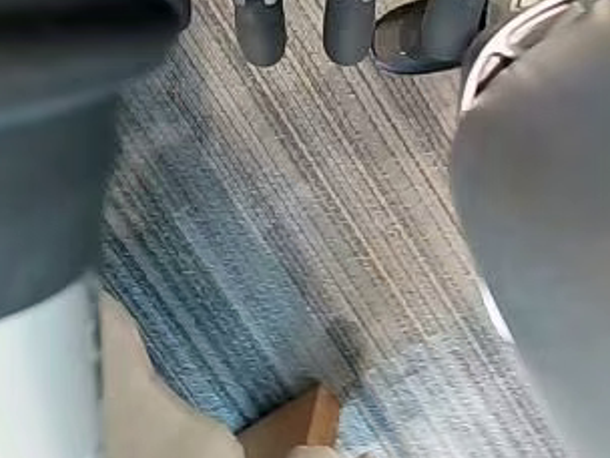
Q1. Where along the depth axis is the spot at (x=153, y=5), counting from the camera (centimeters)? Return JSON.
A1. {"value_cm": 6.1}

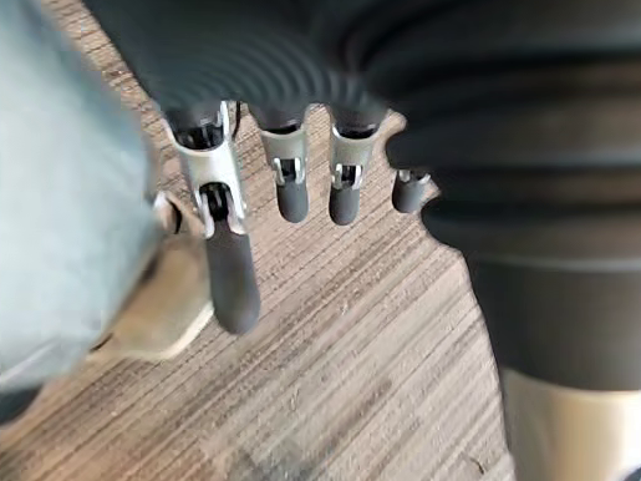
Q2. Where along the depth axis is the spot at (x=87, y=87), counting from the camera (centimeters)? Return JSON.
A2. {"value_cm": 11.3}

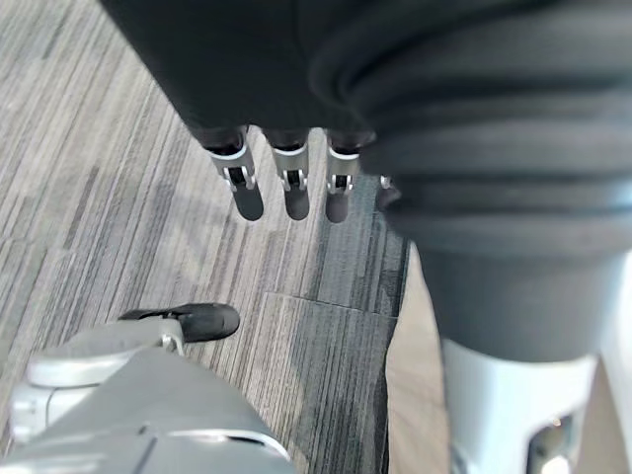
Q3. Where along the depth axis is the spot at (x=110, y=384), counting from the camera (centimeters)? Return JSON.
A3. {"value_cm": 15.6}

